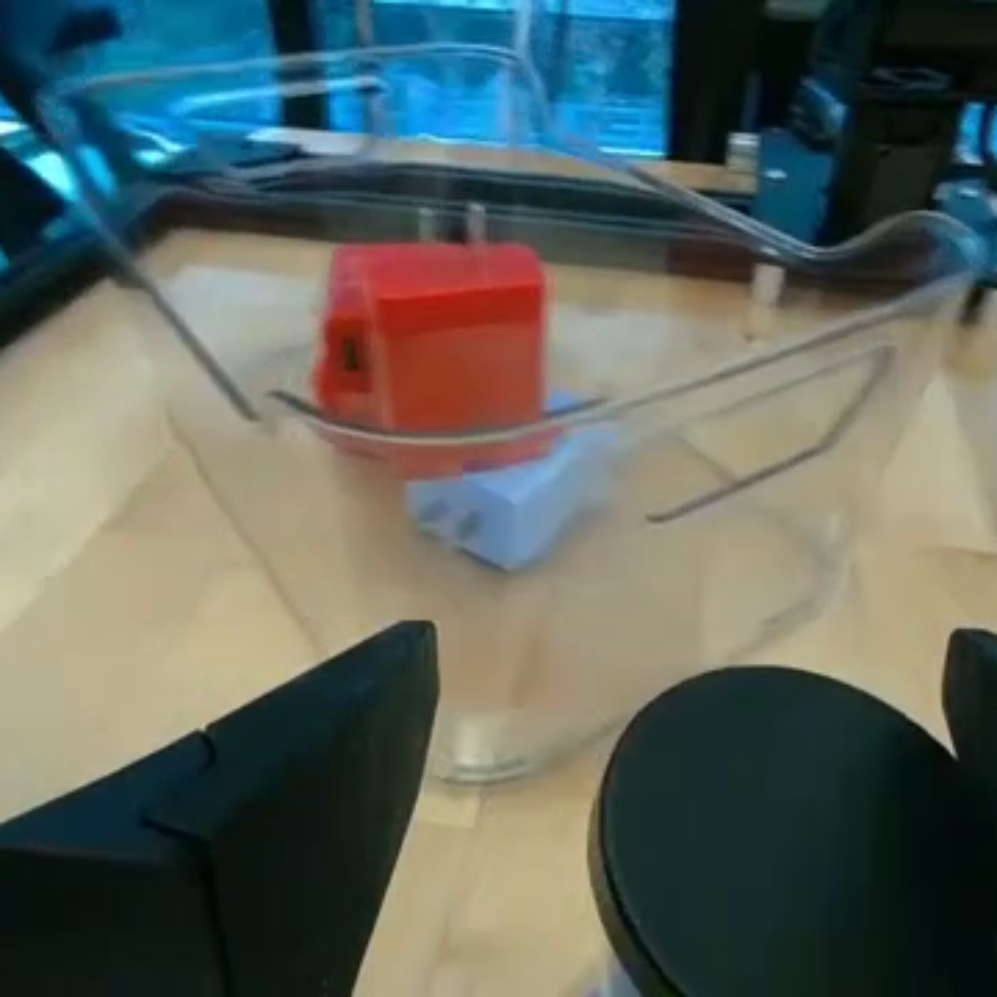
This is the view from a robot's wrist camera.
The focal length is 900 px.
Query: Operator question: how far should I jog the arm left/right and up/down to center on the black round spool?
Result: Right 0.8 cm, down 0.8 cm
Query: Operator question: how far should I jog the arm left/right and up/down to center on the red cube?
Result: Left 5.4 cm, up 1.7 cm
Query: Identify whether the light-blue block is left or right of the gripper in the image.
Result: Left
Query: How far forward along the gripper's pointing direction does the red cube sit relative to the gripper's fingertips?
Result: About 13.6 cm
Query: i need the depth for the light-blue block
Result: About 25.9 cm
